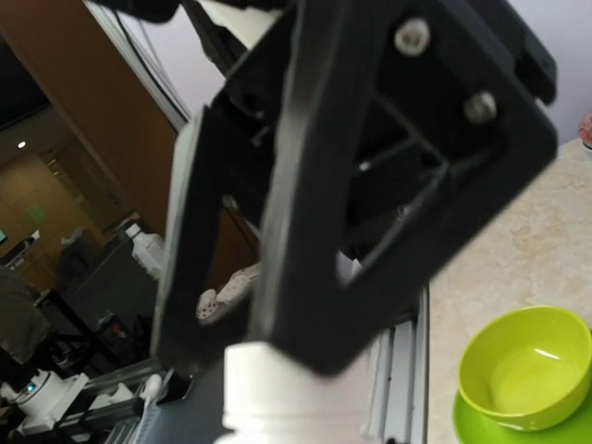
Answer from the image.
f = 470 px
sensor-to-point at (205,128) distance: 0.5 ft
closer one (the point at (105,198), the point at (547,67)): the point at (547,67)
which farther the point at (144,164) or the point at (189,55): the point at (144,164)
